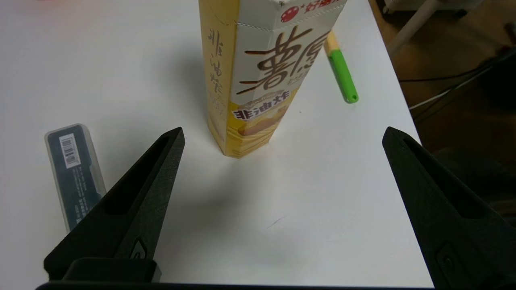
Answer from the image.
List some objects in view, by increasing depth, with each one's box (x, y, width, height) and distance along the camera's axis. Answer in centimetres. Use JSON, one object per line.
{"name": "yellow white snack box", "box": [199, 0, 148, 158], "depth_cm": 12.1}
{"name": "clear plastic case", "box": [45, 124, 61, 108], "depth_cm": 24.3}
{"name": "green yellow pen", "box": [324, 31, 34, 72], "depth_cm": 33.9}

